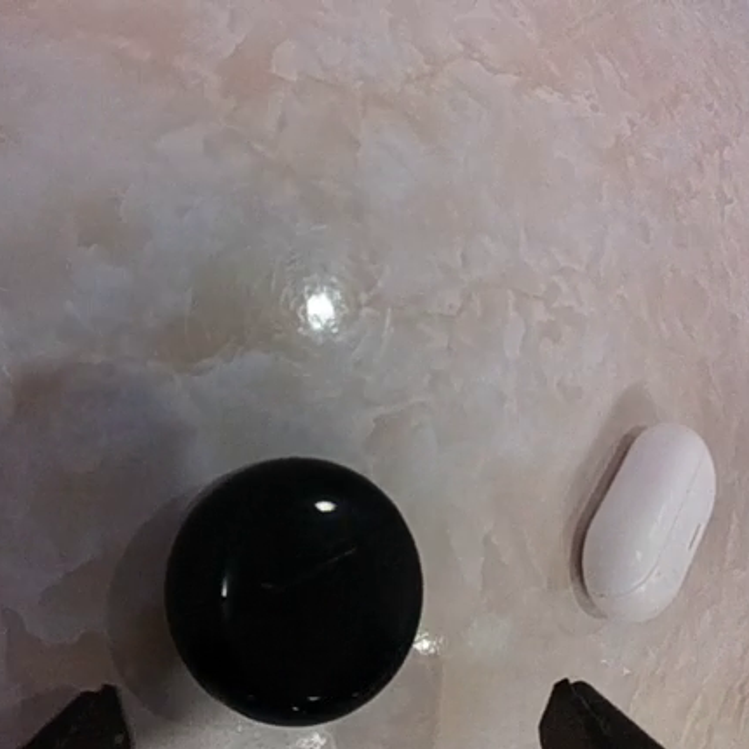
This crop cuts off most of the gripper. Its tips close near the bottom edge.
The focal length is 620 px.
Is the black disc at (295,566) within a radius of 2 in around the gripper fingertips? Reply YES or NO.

YES

